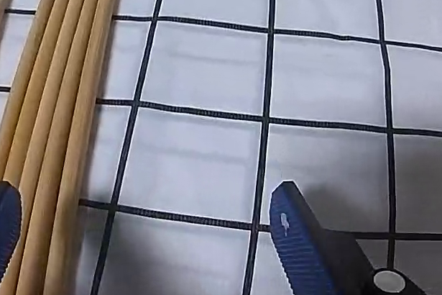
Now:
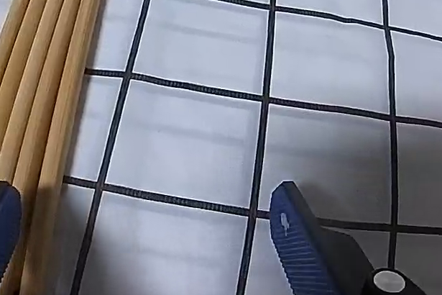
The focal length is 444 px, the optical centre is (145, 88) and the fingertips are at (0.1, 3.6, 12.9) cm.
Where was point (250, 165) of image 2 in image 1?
[252, 182]
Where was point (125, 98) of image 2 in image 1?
[134, 125]
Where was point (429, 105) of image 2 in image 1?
[427, 115]
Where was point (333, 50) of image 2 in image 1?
[331, 68]
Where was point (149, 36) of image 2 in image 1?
[155, 64]
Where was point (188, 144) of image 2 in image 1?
[195, 165]
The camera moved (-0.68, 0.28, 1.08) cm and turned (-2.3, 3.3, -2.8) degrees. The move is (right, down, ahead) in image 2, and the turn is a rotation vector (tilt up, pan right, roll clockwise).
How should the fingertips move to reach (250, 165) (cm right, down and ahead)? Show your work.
In image 1: (252, 182)
Lens distortion: small
Corrected for the turn = (252, 182) rotated by (2.3, -3.3, 2.8) degrees = (220, 167)
Shift in x = 220 − 250 = -30 px
Pixels from centre = 220 − 145 = 75 px
Depth = (focal length × move right − pixels from centre × move ahead) ÷ shift = (444 × (-0.68) − 75 × 1.08) ÷ (-30) = (-301.92 − 81) ÷ (-30) = -382.92 ÷ (-30) = 12.8 cm
Right of the camera = (x − centre x) × depth ÷ focal length = (250 − 145) × 12.8 ÷ 444 = 3.0 cm
Down from the camera = (y − centre y) × depth ÷ focal length = (165 − 88) × 12.8 ÷ 444 = 2.2 cm
From the fingertips = (right, down, depth) − fingertips = (3.0, 2.2, 12.8) − (0.1, 3.6, 12.9) = (2.9, -1.4, -0.1) cm
Between the fingers? maybe
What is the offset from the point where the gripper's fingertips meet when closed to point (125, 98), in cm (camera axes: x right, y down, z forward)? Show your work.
In image 1: (134, 125)
Lens distortion: small
Corrected for the turn = (134, 125) rotated by (2.3, -3.3, 2.8) degrees = (107, 106)
Shift in x = 107 − 125 = -18 px
Pixels from centre = 107 − 145 = -38 px
Depth = (focal length × move right − pixels from centre × move ahead) ÷ shift = (444 × (-0.68) − (-38) × 1.08) ÷ (-18) = (-301.92 − (-41.04)) ÷ (-18) = -260.88 ÷ (-18) = 14.5 cm
Right of the camera = (x − centre x) × depth ÷ focal length = (125 − 145) × 14.5 ÷ 444 = -0.7 cm
Down from the camera = (y − centre y) × depth ÷ focal length = (98 − 88) × 14.5 ÷ 444 = 0.3 cm
From the fingertips = (right, down, depth) − fingertips = (-0.7, 0.3, 14.5) − (0.1, 3.6, 12.9) = (-0.8, -3.3, 1.6) cm
Between the fingers? no
